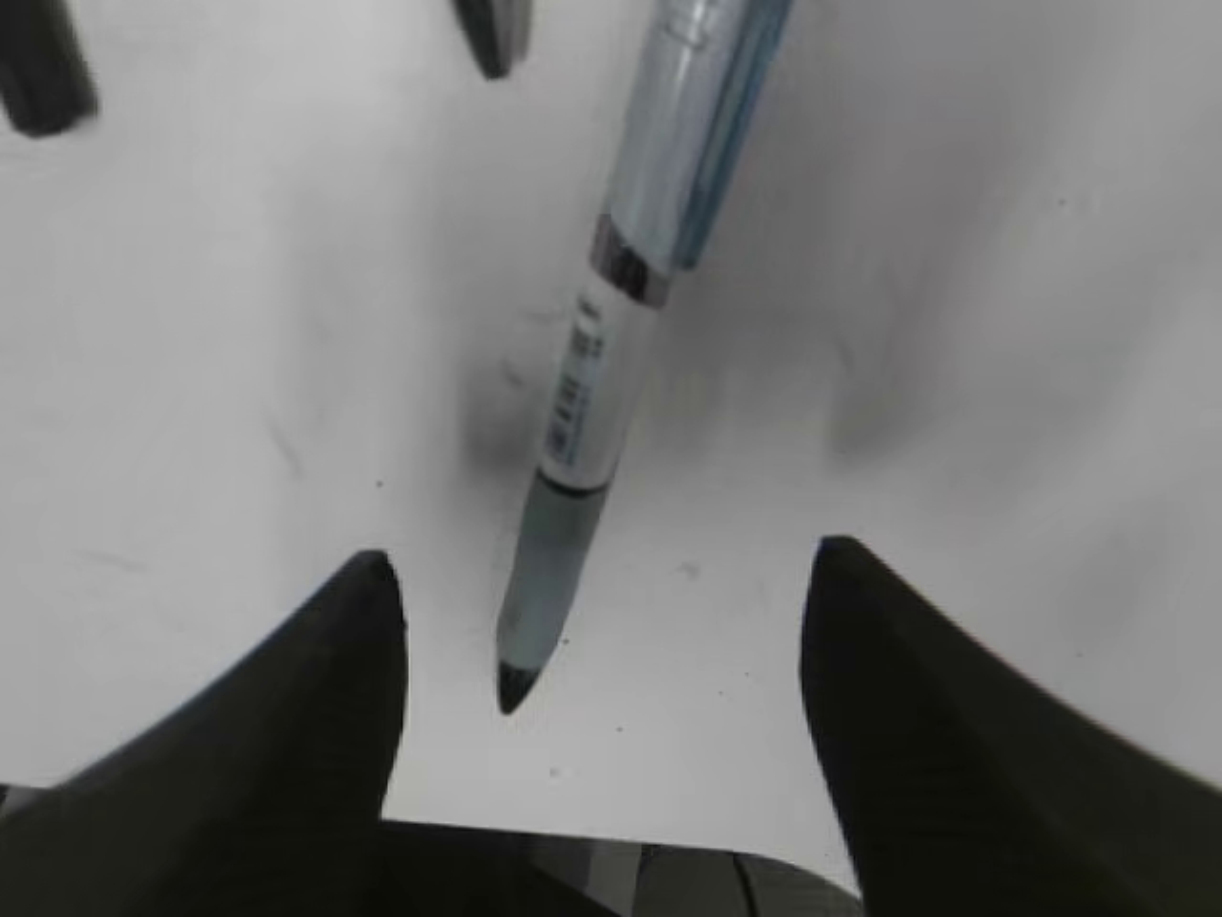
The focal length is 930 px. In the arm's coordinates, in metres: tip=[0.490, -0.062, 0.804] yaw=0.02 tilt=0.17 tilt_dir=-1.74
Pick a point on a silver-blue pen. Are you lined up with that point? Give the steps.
Silver-blue pen: pixel (611, 365)
Where the gripper would land: (608, 501)
Offset right in the image ≈ 0.000 m
Offset up in the image ≈ 0.025 m
Image right, in the arm's axes = (cos(yaw), sin(yaw)) = (cos(0.02), sin(0.02)) = (1.000, 0.020)
Image up, in the arm's axes = (-sin(yaw), cos(yaw)) = (-0.020, 1.000)
Move = offset right × image right + offset up × image up = 0.000 × (1.000, 0.020) + 0.025 × (-0.020, 1.000) = (-0.001, 0.025) m
New position = tip + move = (0.490, -0.062) + (-0.001, 0.025) = (0.489, -0.037) m
Distance to move = √((-0.001)² + 0.025²) = 0.025 m
Lined up (within 0.02 m)? 0.025 ≥ 0.02, so no
